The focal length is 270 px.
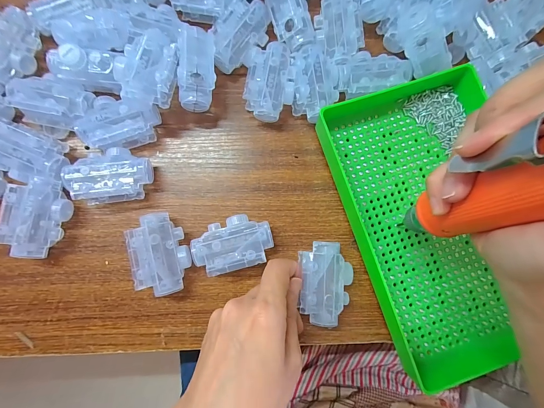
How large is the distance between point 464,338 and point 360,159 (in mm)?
184

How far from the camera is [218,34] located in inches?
9.70

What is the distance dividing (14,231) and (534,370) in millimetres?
399

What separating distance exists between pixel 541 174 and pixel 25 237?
1.110 ft

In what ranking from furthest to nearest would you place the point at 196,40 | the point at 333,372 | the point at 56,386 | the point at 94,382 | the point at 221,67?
the point at 94,382, the point at 56,386, the point at 333,372, the point at 221,67, the point at 196,40

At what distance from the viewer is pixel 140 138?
0.845ft

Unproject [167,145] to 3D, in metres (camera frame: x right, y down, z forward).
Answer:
(-0.103, -0.058, 0.264)

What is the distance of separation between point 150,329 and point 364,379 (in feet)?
0.869

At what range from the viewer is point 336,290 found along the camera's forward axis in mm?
227

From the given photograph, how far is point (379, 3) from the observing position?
252 millimetres

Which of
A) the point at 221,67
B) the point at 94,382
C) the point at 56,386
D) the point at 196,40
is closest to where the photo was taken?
the point at 196,40

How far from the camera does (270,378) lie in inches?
6.32

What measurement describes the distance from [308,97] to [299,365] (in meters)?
0.218

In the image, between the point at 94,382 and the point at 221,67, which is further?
the point at 94,382

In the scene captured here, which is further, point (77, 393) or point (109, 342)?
point (77, 393)

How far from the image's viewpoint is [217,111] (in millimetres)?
272

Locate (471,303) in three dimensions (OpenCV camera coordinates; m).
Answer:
(0.179, 0.090, 0.240)

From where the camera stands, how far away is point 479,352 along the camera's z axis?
0.224 m

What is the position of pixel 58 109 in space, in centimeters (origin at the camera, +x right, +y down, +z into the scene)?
(-18.5, -8.2, 23.1)

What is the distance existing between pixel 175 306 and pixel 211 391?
0.342 feet

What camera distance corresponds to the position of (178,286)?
0.232 m

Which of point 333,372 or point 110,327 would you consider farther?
point 333,372

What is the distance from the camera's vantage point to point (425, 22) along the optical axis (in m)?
0.224
